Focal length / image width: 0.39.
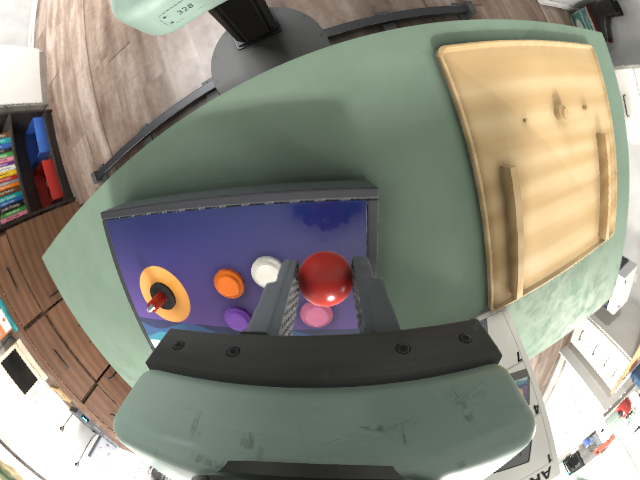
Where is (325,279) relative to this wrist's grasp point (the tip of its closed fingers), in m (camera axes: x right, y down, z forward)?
(-0.001, 0.001, -0.025)

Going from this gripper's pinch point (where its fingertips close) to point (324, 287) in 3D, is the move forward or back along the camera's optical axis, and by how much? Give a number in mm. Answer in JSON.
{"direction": "back", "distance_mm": 25}

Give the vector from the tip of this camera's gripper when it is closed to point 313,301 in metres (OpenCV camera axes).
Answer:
(-0.008, 0.016, -0.018)

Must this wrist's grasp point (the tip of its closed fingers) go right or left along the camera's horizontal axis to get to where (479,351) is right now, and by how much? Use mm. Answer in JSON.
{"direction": "right", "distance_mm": 43}

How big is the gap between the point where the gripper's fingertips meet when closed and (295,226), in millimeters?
70

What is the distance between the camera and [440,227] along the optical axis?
27.1 centimetres

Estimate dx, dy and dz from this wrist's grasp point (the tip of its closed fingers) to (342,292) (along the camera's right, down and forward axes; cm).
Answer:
(0.9, 1.0, -2.1)

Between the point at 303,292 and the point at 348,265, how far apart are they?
0.03m

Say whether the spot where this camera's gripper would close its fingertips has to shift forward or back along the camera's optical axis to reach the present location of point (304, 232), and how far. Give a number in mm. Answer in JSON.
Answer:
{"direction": "forward", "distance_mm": 59}

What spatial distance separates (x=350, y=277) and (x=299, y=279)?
0.03 metres

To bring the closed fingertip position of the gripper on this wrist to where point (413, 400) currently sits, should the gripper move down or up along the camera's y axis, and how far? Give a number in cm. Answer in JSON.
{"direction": "down", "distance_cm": 1.7}

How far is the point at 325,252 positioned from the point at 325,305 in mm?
32

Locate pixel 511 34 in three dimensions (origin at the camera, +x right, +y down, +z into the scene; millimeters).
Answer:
(246, -264, 173)

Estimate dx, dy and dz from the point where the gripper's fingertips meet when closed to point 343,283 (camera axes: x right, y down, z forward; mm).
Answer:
(10, 4, -22)

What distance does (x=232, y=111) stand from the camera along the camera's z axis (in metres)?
0.23

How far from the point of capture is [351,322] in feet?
0.84

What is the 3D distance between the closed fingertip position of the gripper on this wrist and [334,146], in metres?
0.14

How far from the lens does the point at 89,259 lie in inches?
12.15

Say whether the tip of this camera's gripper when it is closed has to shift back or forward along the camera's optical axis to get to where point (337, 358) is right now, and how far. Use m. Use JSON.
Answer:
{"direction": "back", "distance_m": 0.098}

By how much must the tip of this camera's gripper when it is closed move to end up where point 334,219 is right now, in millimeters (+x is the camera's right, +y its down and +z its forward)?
(9, -38, 54)
